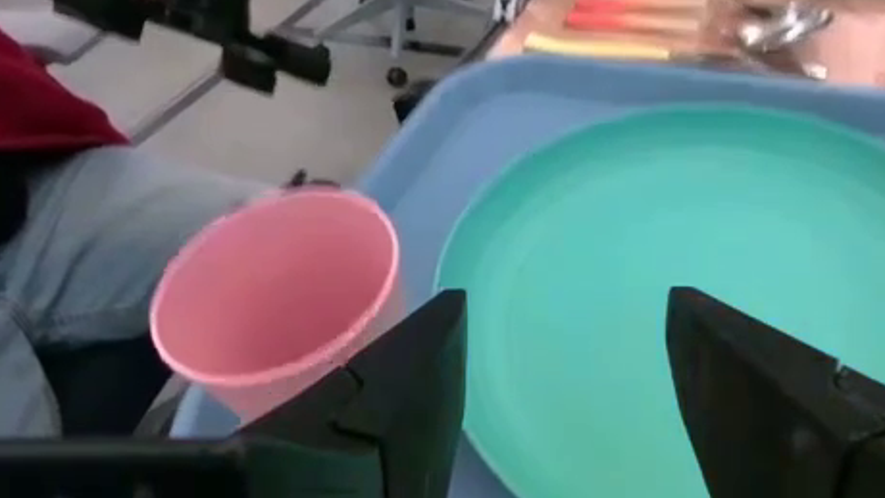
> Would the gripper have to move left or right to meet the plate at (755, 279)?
Confirmed: right.
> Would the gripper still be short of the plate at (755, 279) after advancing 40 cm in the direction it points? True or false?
false
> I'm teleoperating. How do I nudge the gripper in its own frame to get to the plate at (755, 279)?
It's 11.0 cm right, 8.3 cm down and 17.3 cm forward.
